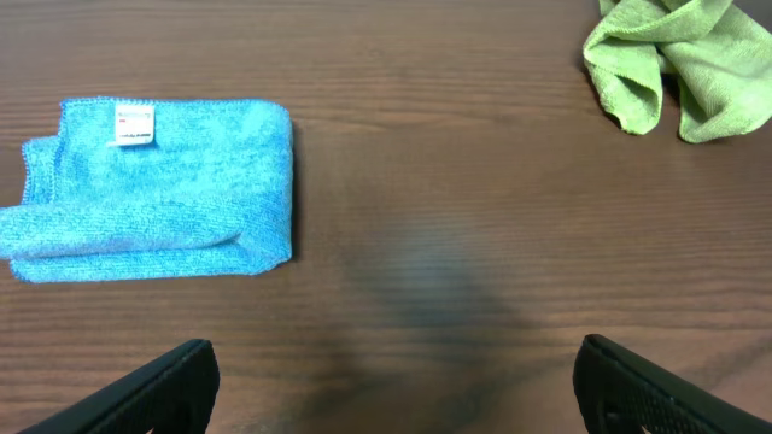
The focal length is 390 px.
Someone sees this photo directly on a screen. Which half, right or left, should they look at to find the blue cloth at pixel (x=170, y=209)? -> left
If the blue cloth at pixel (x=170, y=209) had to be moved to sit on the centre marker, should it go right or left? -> right
